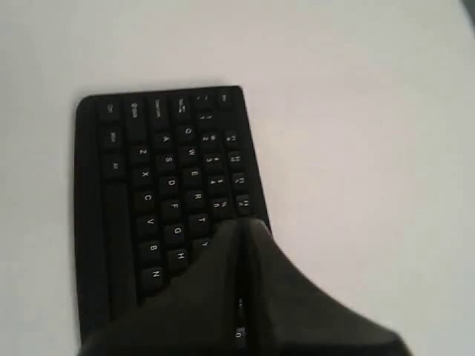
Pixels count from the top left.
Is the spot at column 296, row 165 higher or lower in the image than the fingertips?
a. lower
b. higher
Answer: b
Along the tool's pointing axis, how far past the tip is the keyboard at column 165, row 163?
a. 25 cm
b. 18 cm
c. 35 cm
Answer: b
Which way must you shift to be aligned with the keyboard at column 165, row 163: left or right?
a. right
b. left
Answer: b
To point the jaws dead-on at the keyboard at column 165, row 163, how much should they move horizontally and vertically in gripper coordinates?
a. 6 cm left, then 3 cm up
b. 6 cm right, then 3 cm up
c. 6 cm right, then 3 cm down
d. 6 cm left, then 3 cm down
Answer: d
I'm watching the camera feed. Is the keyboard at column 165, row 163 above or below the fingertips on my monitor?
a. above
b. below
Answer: a
